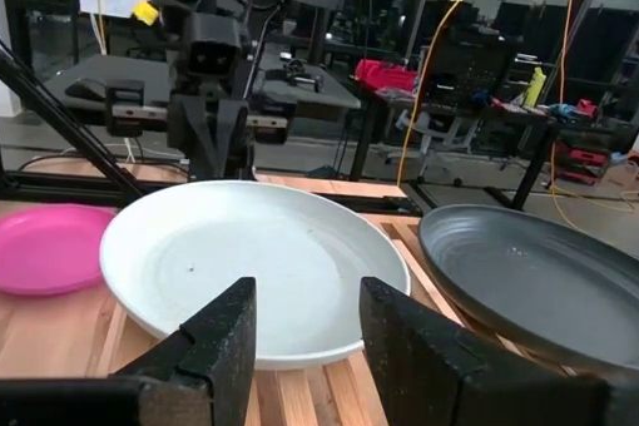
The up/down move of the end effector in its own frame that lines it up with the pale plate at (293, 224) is 6 centimetres down.
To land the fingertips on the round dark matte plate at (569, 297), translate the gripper 21 centimetres right, 10 centimetres down and 16 centimetres forward.
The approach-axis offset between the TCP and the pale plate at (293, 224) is 22 centimetres.
